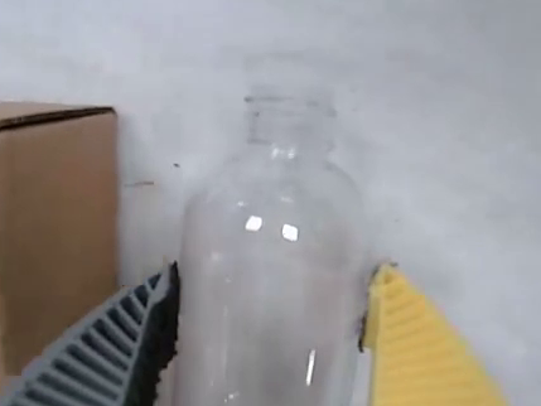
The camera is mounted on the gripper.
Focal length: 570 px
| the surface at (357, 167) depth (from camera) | 14.4cm |
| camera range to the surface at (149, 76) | 14.5cm |
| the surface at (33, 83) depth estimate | 14.9cm |
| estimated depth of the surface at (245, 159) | 14.5cm |
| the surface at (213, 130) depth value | 14.6cm |
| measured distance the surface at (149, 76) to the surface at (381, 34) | 5.9cm |
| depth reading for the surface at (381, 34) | 13.7cm |
